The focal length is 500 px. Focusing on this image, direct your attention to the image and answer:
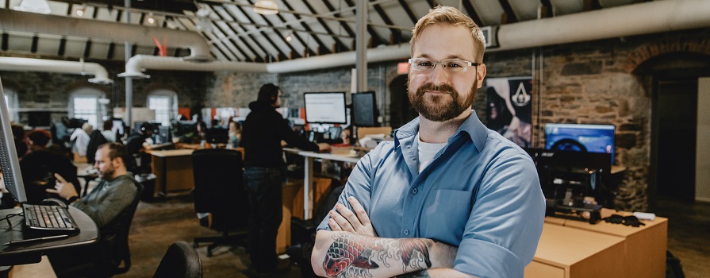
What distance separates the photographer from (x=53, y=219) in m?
1.92

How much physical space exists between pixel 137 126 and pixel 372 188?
9.71 meters

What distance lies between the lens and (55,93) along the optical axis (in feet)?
53.6

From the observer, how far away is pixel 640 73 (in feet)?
23.6

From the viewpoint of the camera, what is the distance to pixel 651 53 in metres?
6.86

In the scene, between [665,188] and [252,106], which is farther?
[665,188]

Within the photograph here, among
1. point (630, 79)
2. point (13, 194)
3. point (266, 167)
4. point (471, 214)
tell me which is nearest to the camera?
point (471, 214)

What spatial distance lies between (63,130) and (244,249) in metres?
10.7

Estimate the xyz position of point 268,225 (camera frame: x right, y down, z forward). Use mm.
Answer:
(-769, 765, 4418)

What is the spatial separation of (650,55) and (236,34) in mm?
11513

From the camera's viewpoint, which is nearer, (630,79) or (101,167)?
(101,167)

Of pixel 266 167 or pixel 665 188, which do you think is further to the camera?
pixel 665 188

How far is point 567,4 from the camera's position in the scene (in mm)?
7664

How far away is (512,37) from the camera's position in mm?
7734

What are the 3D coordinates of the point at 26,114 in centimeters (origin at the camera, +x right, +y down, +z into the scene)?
(-1041, -77, 1574)

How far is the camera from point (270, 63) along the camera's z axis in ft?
47.2

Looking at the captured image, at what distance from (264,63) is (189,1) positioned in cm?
431

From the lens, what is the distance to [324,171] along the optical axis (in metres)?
6.43

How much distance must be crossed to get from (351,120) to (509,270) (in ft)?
12.0

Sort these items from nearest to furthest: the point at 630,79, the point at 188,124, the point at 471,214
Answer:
the point at 471,214 → the point at 630,79 → the point at 188,124

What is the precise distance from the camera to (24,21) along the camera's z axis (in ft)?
26.4

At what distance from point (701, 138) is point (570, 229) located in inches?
260

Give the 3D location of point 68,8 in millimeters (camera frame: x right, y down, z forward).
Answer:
(-8255, -3762, 14320)
